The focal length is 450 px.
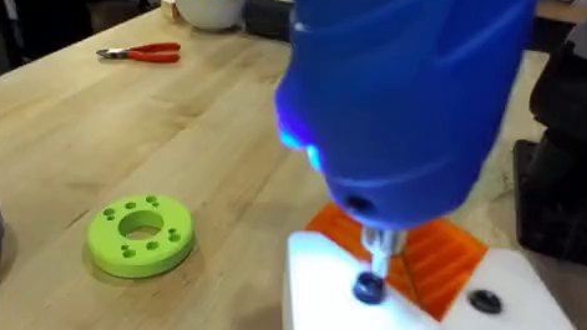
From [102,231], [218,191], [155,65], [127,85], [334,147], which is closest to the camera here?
[334,147]

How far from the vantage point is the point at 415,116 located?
102 mm

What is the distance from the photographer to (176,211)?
1.291 feet

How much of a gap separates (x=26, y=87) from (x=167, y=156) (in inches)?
10.81

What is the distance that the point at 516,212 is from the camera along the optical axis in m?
0.467

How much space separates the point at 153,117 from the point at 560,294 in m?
0.470

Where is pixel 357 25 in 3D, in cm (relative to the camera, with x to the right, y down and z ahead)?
(1.3, -2.9, 9.7)

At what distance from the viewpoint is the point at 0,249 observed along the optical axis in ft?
1.122

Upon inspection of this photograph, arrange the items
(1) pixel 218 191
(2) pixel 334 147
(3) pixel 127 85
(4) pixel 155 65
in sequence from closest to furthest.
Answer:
(2) pixel 334 147, (1) pixel 218 191, (3) pixel 127 85, (4) pixel 155 65

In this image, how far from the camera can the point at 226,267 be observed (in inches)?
14.66

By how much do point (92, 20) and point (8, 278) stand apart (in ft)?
7.732

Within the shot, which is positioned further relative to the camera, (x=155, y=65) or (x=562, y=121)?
(x=155, y=65)

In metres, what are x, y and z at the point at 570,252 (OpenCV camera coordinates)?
(0.245, 0.078, 0.416)

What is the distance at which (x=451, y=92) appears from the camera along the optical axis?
0.100 m

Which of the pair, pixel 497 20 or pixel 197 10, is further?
pixel 197 10

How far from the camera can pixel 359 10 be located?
9.6 cm

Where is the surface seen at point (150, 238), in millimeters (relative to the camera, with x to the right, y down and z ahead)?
(-125, 64, 388)

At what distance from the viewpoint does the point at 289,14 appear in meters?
0.804

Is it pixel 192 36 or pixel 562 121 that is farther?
pixel 192 36

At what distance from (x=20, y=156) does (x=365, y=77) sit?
491 millimetres

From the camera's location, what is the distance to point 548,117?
1.311ft

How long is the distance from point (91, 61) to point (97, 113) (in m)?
0.179

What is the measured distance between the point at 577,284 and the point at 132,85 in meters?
0.576
